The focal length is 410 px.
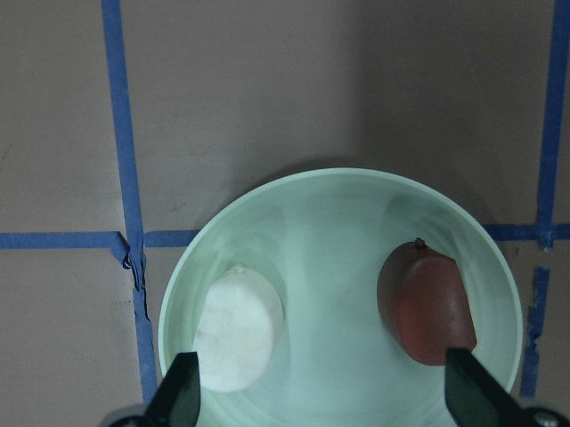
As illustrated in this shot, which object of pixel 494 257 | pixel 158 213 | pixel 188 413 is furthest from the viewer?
pixel 158 213

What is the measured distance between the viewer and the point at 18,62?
223 mm

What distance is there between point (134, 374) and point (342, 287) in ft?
0.466

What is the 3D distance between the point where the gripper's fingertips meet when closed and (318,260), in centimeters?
8.5

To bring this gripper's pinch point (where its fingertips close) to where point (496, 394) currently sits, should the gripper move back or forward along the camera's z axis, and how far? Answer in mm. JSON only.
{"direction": "back", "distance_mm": 46}

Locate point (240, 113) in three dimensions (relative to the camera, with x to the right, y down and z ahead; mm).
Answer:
(-26, -56, 228)

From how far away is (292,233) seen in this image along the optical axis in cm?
23.5

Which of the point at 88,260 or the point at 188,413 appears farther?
the point at 88,260

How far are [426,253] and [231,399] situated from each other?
146 millimetres

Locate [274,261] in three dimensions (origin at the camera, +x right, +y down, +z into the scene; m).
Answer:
(-0.007, 0.027, 0.239)

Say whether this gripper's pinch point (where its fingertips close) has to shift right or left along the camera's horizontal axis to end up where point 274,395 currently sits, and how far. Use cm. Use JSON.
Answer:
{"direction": "left", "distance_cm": 2.0}

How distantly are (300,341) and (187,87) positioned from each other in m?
0.160

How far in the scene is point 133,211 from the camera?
0.239 meters

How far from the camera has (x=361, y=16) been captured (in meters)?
0.218

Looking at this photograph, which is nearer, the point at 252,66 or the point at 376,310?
the point at 252,66

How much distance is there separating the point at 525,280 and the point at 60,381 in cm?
29.4

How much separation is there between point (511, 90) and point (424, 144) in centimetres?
5.4

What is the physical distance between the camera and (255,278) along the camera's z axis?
23.0 cm

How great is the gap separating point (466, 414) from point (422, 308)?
3.08 inches

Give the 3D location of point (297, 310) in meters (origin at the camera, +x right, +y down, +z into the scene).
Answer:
(0.006, 0.057, 0.246)

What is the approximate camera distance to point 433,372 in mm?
251

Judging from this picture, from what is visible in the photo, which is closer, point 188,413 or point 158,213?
point 188,413

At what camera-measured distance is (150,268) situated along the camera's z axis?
0.807ft

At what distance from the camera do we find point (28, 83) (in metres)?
0.225

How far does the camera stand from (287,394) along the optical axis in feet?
0.840

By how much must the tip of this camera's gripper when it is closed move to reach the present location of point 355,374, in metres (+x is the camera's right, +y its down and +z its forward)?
(0.030, 0.040, 0.093)

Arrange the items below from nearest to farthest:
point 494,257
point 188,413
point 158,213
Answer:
point 188,413 < point 494,257 < point 158,213
